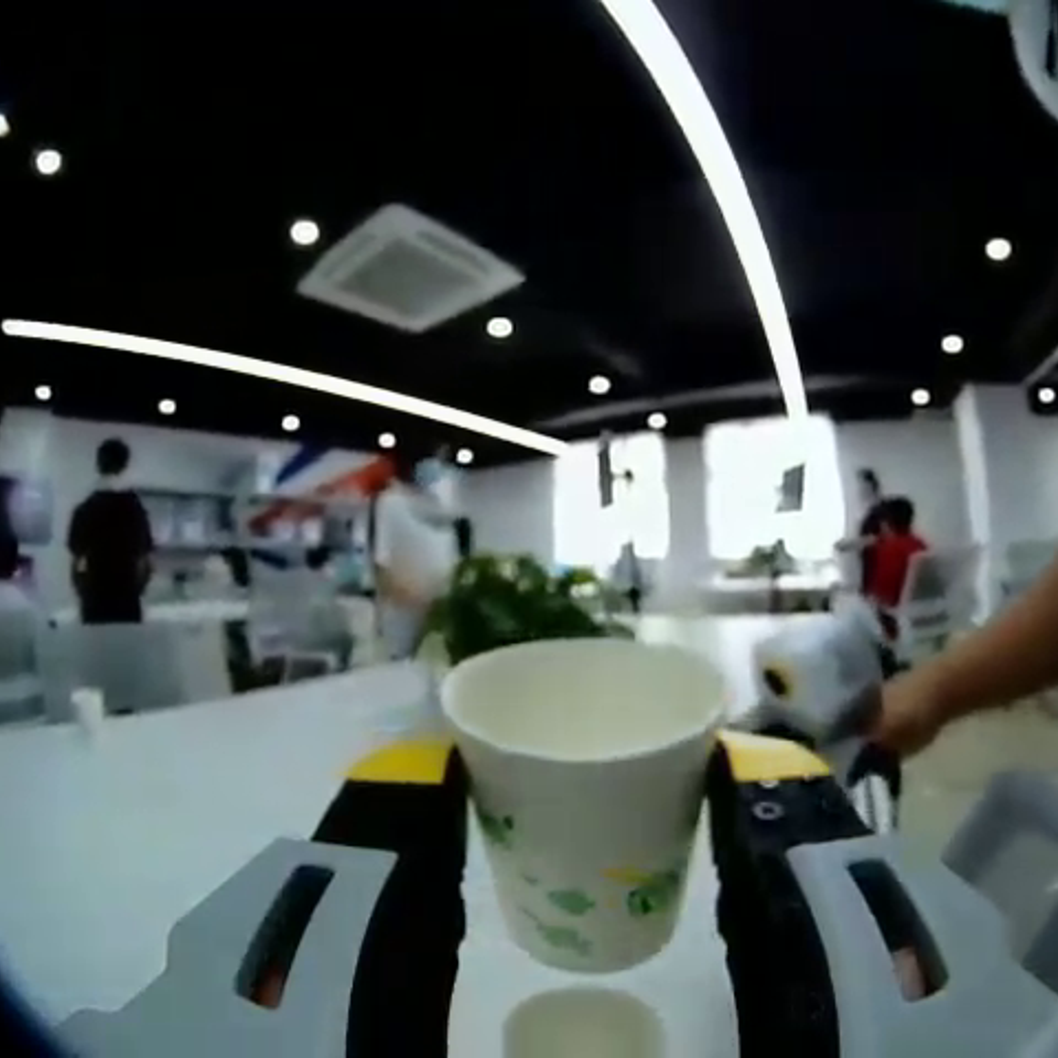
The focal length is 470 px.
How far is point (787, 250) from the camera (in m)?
2.368
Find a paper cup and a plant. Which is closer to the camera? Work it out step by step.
Paper cup: at (585, 737), depth ≈ 13.5 cm
Plant: at (501, 600), depth ≈ 75.1 cm
Depths: 13.5 < 75.1
Answer: paper cup
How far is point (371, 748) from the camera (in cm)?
66.5
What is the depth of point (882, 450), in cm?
457.6
